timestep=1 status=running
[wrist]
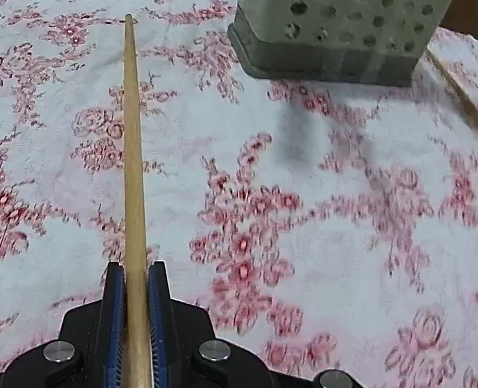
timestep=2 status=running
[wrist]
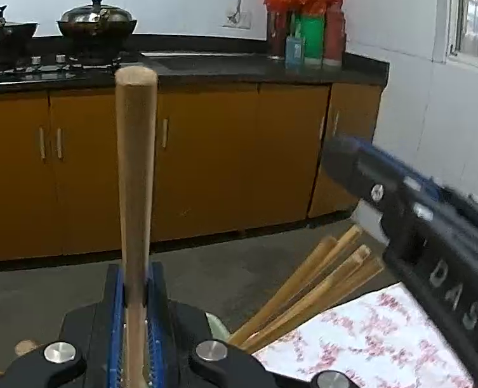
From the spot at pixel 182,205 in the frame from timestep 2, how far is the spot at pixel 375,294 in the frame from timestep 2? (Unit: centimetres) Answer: 108.3cm
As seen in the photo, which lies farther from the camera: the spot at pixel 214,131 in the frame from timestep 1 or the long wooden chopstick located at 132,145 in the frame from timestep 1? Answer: the spot at pixel 214,131 in the frame from timestep 1
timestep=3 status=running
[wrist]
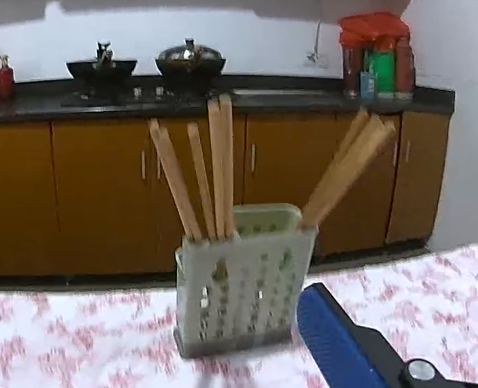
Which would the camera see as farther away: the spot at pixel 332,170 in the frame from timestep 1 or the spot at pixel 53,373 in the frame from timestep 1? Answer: the spot at pixel 332,170 in the frame from timestep 1
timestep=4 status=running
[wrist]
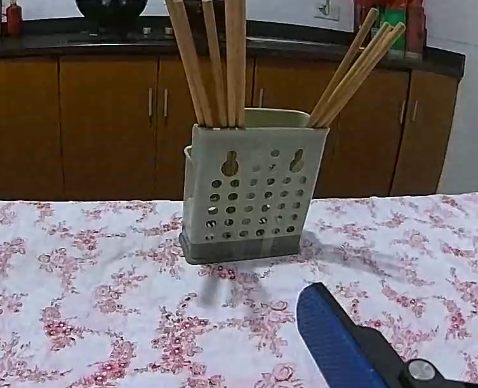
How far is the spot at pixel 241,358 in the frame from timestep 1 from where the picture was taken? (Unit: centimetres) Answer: 7.9cm
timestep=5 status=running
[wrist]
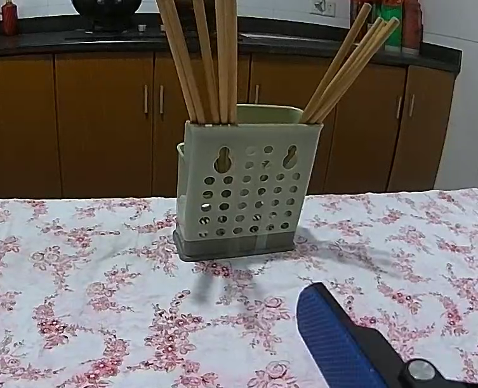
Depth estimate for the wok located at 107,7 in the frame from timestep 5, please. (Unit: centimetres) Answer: 135.6cm
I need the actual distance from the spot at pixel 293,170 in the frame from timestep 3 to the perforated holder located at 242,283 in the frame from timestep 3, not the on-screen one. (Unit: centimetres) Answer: 131.1cm
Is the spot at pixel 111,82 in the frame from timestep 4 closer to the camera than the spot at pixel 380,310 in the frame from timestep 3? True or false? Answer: false
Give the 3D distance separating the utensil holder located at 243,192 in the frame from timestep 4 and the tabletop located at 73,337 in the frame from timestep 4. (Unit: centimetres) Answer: 19.6cm
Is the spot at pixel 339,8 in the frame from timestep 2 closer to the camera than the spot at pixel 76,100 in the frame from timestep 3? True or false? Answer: false
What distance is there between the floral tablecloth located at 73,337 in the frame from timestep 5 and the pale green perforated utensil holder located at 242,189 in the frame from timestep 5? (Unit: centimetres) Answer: 19.8cm
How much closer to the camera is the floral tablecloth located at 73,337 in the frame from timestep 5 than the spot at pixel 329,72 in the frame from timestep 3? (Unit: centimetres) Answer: 189.5cm
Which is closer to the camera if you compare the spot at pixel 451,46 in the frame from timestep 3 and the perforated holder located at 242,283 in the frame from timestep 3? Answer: the perforated holder located at 242,283 in the frame from timestep 3
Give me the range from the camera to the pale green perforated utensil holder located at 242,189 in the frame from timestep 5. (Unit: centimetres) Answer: 36.7cm
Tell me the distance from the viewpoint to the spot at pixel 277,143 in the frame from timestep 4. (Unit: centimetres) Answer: 35.3cm
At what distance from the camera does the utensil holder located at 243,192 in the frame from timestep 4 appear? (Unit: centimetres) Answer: 36.7cm
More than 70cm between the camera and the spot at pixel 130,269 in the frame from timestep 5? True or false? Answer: false
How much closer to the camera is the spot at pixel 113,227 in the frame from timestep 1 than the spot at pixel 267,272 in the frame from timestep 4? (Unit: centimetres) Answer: 25.5cm
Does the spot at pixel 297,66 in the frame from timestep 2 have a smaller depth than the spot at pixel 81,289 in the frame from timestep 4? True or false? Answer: false
